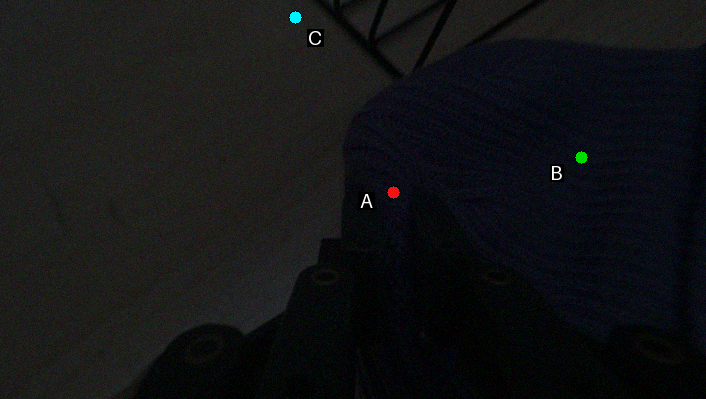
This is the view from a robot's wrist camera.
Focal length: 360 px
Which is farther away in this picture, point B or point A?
point B
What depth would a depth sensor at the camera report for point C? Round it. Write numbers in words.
twenty centimetres
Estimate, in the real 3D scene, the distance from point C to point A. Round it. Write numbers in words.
fifteen centimetres
